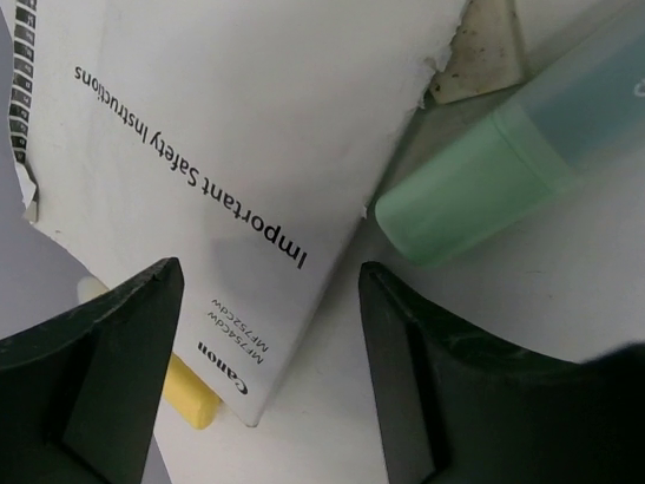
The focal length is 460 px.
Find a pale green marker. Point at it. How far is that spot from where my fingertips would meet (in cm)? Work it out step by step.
Where the fingertips would meet: at (269, 271), depth: about 14.9 cm
Pale green marker: at (507, 168), depth: about 10.0 cm
Ahead = object depth - fingertip depth = 10.0 - 14.9 = -4.9 cm
Right of the fingertips: about 5.3 cm
Down from the fingertips: about -2.8 cm
Straight-line distance = sqrt(ahead^2 + right^2 + down^2) = sqrt((-4.9)^2 + 5.3^2 + (-2.8)^2) = 7.7 cm
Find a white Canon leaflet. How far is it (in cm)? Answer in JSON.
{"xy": [248, 85], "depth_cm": 15.7}
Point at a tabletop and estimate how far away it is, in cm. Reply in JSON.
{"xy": [531, 298], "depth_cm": 12.1}
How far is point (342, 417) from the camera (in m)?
0.181
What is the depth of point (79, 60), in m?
0.217
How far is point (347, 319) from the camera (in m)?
0.164
